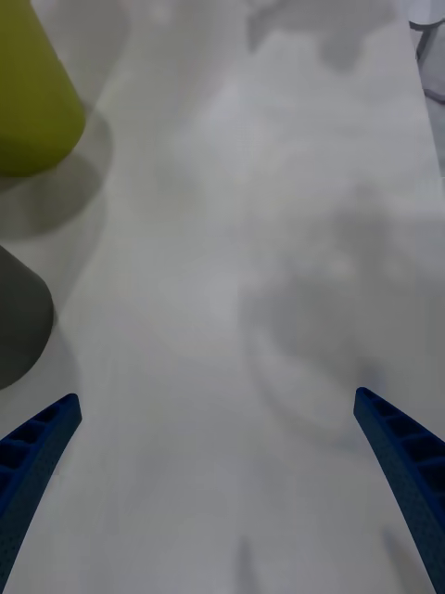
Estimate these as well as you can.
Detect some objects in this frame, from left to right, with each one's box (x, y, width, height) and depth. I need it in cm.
- dark gray cup: [0, 247, 54, 142], 36.1 cm
- yellow-green cup: [0, 0, 85, 176], 42.5 cm

